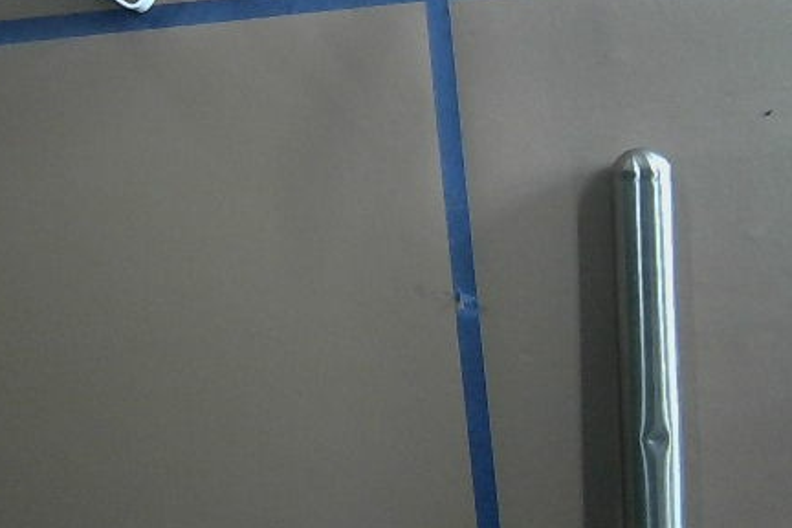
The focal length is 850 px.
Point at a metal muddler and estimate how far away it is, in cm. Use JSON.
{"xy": [653, 433], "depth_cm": 34.8}
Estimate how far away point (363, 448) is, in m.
0.36
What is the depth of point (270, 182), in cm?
35.8
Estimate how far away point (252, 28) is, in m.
0.35
